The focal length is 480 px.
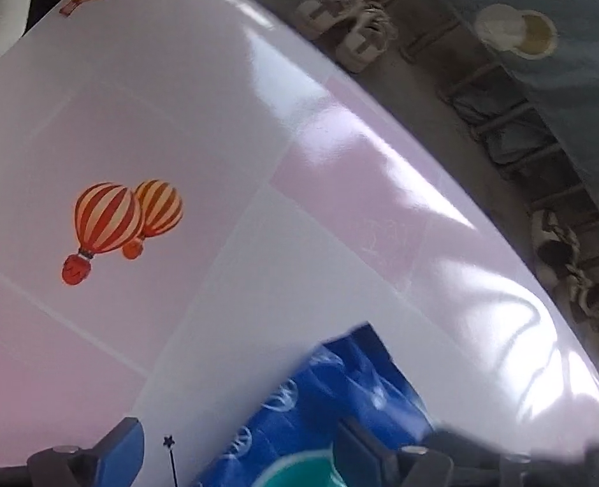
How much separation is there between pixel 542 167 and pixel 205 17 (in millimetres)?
1308

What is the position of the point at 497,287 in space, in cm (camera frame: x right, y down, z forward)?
(13.5, 2.6, 30.3)

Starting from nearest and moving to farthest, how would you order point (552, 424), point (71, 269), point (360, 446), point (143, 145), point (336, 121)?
1. point (360, 446)
2. point (71, 269)
3. point (143, 145)
4. point (336, 121)
5. point (552, 424)

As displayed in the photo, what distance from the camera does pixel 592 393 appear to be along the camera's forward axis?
0.366 m

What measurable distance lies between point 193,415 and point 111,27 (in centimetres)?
17.4

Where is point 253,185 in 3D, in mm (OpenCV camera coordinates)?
(-20, -26, 208)

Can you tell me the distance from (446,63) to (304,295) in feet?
3.975

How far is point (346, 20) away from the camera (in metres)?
1.036

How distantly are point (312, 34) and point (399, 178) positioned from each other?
0.829 m

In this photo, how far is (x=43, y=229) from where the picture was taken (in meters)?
0.150

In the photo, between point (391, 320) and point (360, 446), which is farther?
point (391, 320)

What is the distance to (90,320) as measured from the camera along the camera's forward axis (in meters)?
0.150

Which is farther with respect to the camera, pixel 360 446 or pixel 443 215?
pixel 443 215

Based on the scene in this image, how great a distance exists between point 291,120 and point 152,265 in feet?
0.354

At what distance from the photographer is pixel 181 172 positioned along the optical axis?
19.0 centimetres

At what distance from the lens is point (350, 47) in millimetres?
1003

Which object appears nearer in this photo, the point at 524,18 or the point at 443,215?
the point at 443,215

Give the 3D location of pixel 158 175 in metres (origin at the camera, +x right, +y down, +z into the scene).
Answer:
(-0.055, -0.028, 0.183)

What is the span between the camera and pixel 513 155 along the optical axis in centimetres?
128.6

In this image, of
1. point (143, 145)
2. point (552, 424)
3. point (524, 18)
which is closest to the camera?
point (143, 145)

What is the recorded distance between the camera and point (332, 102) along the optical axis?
258mm

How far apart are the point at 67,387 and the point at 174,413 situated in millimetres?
40

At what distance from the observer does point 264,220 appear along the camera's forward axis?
0.206 meters
